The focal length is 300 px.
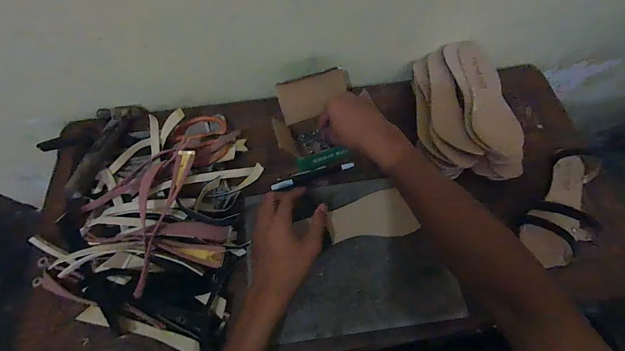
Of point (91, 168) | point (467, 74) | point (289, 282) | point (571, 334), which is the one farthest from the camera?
point (467, 74)

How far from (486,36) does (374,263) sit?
1.503 feet

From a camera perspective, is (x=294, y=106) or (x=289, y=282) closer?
(x=289, y=282)

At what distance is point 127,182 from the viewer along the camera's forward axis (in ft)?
1.55

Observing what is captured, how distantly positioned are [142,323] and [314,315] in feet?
0.76

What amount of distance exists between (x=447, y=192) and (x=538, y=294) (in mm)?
126

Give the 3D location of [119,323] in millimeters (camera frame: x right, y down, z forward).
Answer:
(-258, 198, 404)

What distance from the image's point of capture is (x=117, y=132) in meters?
0.52

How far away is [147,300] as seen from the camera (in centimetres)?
40.1

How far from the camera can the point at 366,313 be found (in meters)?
0.41

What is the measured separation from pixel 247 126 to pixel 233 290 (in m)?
0.29

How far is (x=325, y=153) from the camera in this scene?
0.51 meters

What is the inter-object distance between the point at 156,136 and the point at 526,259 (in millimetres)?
529

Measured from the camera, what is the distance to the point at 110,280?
1.334 ft

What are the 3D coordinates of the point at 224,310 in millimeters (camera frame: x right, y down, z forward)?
(-119, 182, 408)

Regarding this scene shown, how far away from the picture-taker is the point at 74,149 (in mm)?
525

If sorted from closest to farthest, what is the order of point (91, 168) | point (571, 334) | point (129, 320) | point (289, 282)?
point (571, 334) → point (289, 282) → point (129, 320) → point (91, 168)

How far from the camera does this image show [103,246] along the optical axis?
42.0 centimetres

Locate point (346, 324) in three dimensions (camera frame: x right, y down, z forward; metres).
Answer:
(0.045, 0.200, 0.404)

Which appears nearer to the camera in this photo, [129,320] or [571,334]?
[571,334]

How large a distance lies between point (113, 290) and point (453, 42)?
66.9 centimetres

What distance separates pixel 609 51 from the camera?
69.3 centimetres
